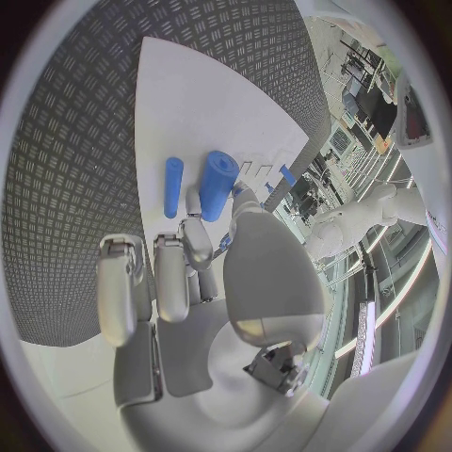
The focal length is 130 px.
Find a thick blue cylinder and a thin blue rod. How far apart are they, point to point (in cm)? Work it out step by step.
Thick blue cylinder: pixel (217, 184), depth ≈ 11.7 cm
Thin blue rod: pixel (173, 185), depth ≈ 9.6 cm
Difference across the image ≈ 3.6 cm
Depth difference = 11.7 − 9.6 = 2.1 cm
Distance = √(difference across the image² + depth difference²) = √(3.6² + 2.1²) = 4.2 cm
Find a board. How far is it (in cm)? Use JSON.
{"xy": [207, 104], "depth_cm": 8.0}
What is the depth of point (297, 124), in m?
0.184
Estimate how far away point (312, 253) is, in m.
0.305
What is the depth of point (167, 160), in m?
0.089
